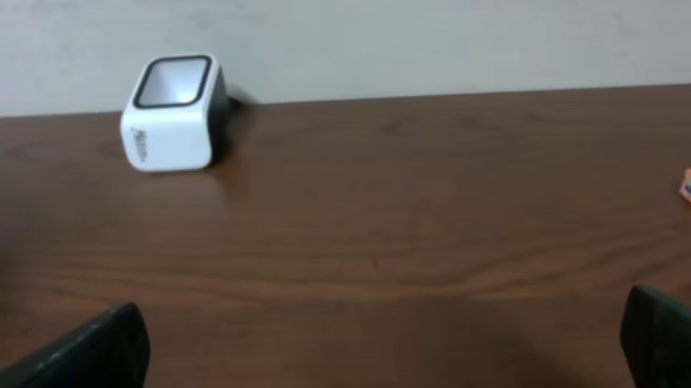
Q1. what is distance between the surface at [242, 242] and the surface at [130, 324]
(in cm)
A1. 29.8 centimetres or so.

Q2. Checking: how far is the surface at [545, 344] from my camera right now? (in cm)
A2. 28.0 centimetres from the camera.

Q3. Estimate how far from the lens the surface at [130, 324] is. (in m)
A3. Approximately 0.095 metres.

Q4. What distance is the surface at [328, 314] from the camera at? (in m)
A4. Roughly 0.320 metres from the viewpoint.

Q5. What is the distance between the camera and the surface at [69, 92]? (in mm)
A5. 636 millimetres or so.

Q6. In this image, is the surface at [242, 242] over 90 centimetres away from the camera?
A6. no

